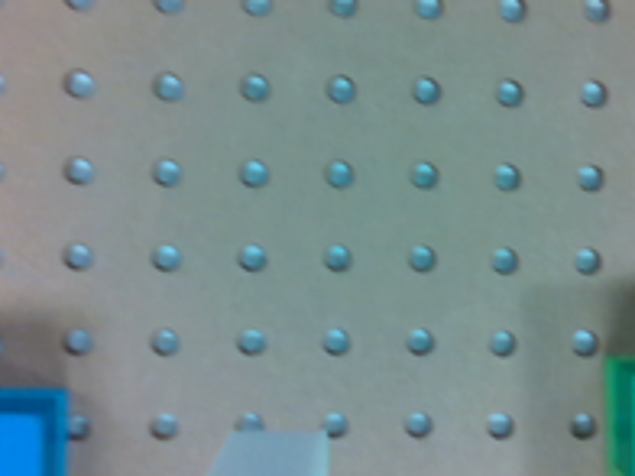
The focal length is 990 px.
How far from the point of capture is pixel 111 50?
292mm

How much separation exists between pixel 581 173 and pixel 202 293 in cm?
11.9

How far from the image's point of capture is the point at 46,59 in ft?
0.96

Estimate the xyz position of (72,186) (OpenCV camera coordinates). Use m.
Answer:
(-0.071, -0.015, 0.295)

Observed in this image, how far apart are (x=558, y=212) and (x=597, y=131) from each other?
27mm

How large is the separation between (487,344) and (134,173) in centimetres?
11.7

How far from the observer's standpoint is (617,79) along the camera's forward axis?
0.29 metres

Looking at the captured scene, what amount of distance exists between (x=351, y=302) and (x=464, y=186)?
4.9cm

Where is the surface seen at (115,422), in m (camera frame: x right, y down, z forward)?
(-0.060, 0.054, 0.301)

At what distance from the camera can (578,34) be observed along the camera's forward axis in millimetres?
291

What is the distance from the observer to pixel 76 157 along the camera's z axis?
0.29 metres

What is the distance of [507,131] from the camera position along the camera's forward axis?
29.4 centimetres

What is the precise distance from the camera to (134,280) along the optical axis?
298 millimetres

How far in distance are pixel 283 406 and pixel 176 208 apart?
6.7 cm

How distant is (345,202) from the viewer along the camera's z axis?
11.64 inches

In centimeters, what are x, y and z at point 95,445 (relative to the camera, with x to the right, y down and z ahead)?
(-6.5, 6.1, 30.2)

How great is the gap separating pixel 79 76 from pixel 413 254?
0.363 ft

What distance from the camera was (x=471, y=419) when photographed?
0.30 metres
